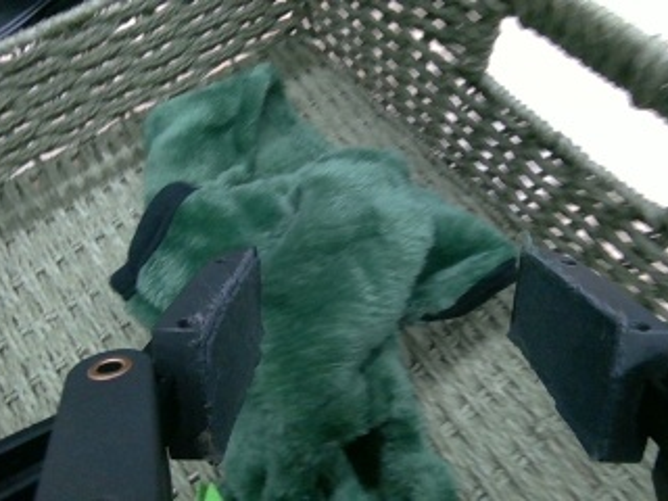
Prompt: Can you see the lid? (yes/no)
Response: No

